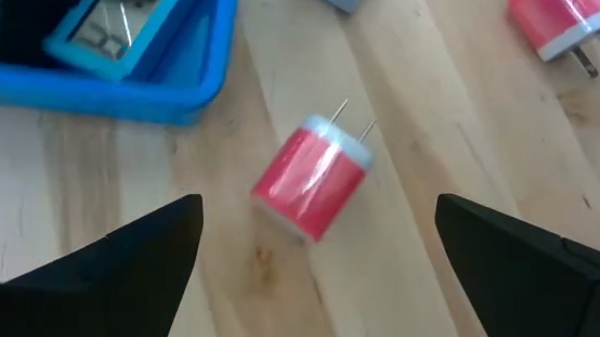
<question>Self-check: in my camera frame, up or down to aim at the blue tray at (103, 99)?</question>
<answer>up</answer>
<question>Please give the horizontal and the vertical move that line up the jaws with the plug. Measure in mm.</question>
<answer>3 to the left, 7 up</answer>
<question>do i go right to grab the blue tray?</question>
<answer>no</answer>
